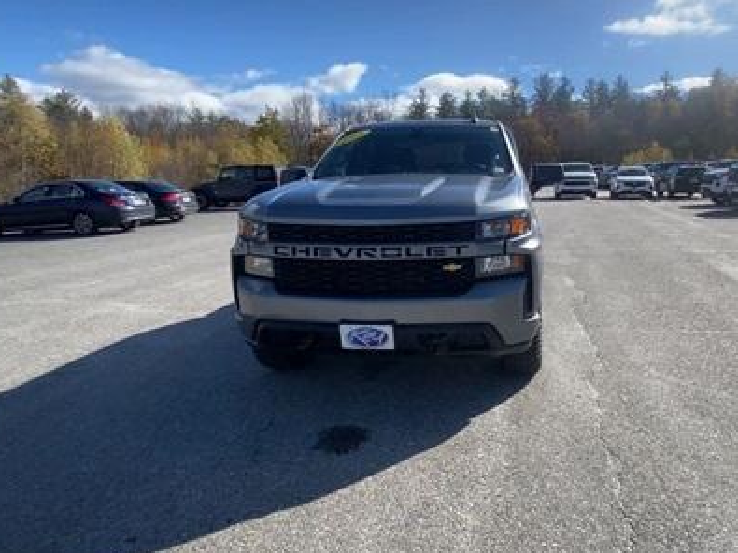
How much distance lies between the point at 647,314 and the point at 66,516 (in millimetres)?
5238

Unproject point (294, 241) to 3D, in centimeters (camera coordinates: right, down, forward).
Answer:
(-44, -21, 396)

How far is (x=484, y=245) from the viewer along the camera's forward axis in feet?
12.1

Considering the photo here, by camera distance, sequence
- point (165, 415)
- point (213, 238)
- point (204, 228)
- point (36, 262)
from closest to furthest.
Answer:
point (165, 415), point (36, 262), point (213, 238), point (204, 228)

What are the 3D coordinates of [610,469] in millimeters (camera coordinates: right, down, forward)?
(1217, 978, 3070)

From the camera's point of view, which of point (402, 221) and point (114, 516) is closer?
point (114, 516)

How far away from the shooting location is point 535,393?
4.18 meters

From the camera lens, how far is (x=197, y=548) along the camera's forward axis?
274 centimetres

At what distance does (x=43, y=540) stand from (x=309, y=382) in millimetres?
2054

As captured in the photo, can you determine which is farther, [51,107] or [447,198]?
[51,107]

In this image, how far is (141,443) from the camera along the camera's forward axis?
384cm

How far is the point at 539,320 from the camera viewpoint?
154 inches

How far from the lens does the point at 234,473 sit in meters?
3.38

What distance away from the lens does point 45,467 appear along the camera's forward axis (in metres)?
3.61

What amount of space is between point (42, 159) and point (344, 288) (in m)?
50.9

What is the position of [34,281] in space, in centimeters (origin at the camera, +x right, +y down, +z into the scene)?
(-498, 7, 1034)

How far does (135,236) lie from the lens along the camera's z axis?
1803 cm

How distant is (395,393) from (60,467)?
195 centimetres

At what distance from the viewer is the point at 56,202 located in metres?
18.7

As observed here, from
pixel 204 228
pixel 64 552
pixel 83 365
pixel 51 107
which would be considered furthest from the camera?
pixel 51 107

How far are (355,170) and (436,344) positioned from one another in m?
2.16

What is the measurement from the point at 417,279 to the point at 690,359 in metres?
2.48

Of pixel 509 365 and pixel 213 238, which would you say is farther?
pixel 213 238
